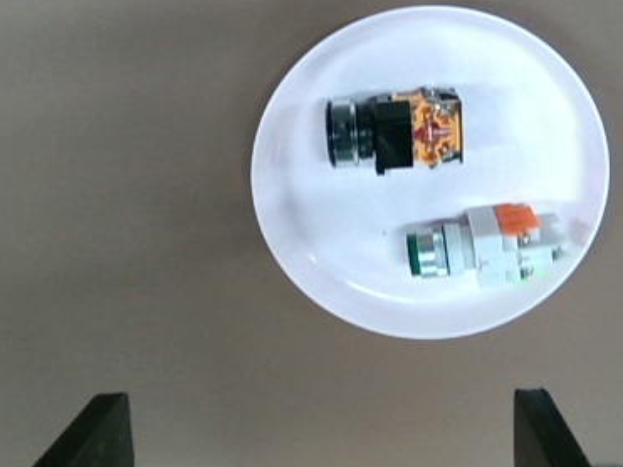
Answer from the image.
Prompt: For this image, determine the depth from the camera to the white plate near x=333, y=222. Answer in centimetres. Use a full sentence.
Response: The camera is separated from the white plate near x=333, y=222 by 36.3 centimetres.

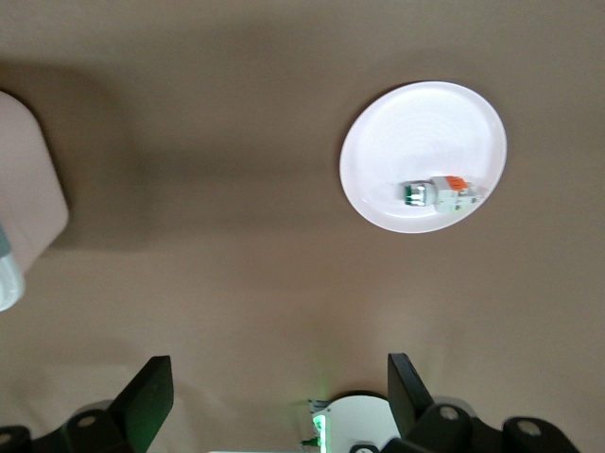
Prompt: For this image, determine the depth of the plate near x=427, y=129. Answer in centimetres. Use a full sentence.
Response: The camera is separated from the plate near x=427, y=129 by 41.1 centimetres.

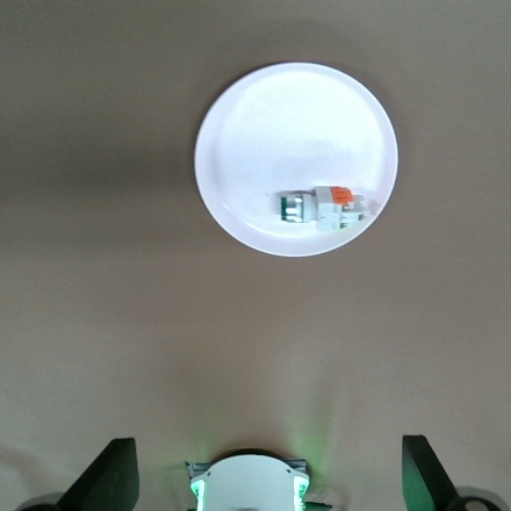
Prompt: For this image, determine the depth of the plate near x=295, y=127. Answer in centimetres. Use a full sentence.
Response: The camera is separated from the plate near x=295, y=127 by 40.1 centimetres.

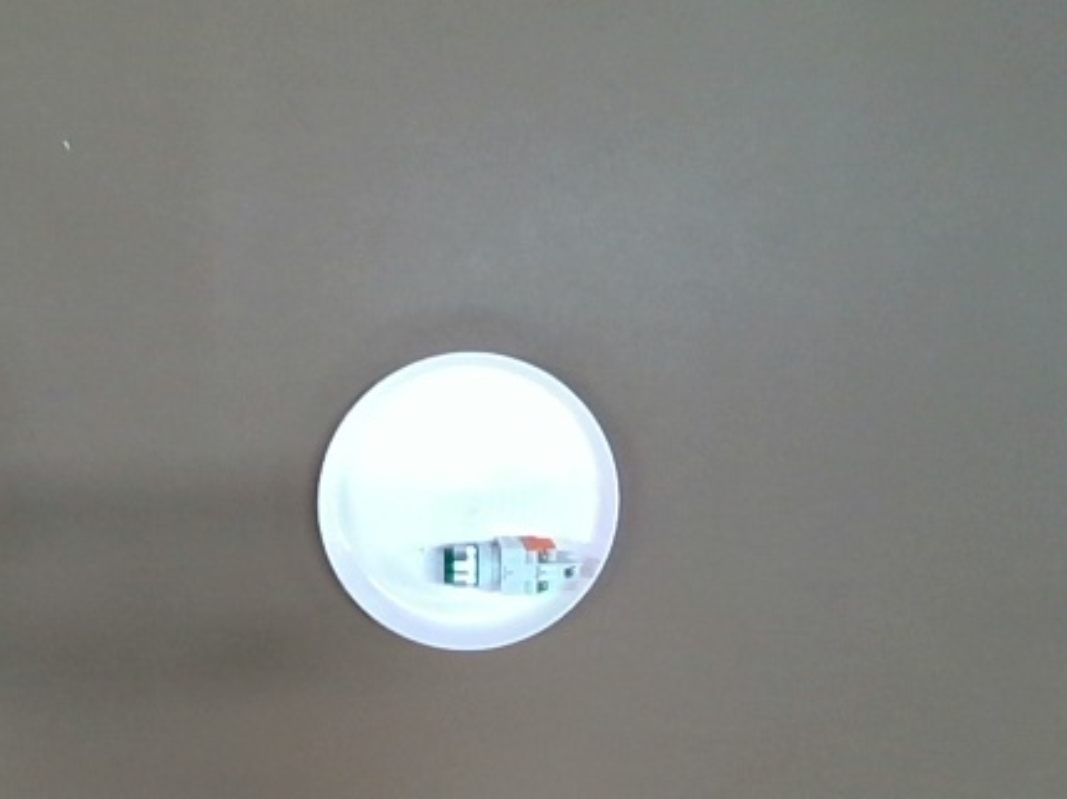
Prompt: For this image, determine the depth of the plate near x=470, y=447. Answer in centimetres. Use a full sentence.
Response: The camera is separated from the plate near x=470, y=447 by 59.6 centimetres.

